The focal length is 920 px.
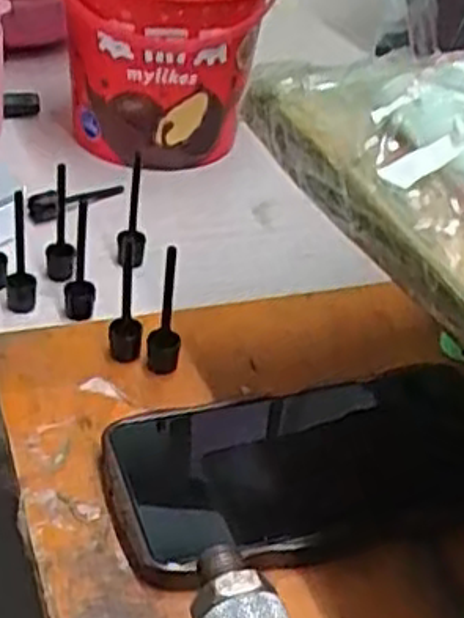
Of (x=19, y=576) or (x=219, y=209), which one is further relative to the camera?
(x=19, y=576)

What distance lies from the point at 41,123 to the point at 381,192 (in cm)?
36.6

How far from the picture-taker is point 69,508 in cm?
34.8

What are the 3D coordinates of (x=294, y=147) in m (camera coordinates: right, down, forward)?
(0.023, -0.059, 0.339)

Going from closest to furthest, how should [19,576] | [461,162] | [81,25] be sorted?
[461,162]
[81,25]
[19,576]

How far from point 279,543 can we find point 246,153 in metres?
0.309

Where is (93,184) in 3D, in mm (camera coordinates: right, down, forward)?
(-81, -72, 533)

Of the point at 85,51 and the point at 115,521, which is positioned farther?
the point at 85,51

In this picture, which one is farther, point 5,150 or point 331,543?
point 5,150

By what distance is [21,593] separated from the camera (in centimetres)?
109.0

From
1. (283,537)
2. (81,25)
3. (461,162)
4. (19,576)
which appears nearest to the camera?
(461,162)

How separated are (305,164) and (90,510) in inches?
6.01

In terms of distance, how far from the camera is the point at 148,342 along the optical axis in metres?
0.415

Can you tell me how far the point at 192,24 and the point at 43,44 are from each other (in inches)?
8.31

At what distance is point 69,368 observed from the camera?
411 millimetres

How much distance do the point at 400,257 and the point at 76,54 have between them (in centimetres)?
32.9

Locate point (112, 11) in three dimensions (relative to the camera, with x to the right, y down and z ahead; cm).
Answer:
(-6.6, -16.4, 50.8)

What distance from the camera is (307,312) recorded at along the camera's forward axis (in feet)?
1.502

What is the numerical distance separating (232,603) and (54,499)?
131mm

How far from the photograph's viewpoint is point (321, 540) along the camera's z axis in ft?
1.120

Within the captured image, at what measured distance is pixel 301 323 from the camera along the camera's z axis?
0.449 m

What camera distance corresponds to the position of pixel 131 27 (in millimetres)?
508

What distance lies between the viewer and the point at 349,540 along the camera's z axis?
344 millimetres
